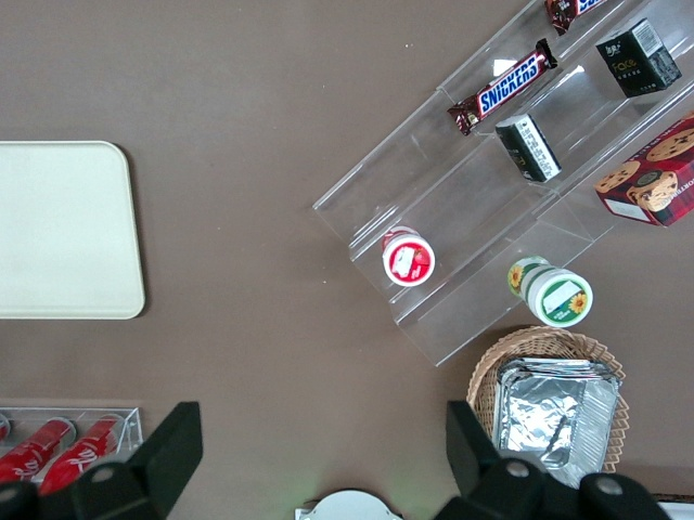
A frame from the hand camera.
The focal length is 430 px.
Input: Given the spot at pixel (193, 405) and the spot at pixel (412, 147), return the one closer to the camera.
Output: spot at pixel (193, 405)
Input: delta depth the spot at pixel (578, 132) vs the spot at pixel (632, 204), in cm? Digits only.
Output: 12.2
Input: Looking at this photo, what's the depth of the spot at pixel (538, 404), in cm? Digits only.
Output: 57.7
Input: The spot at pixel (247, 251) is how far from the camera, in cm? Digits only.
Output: 60.6
